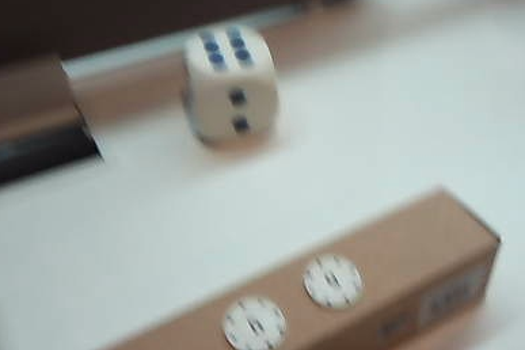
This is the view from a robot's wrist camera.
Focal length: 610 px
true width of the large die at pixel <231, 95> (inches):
3.2
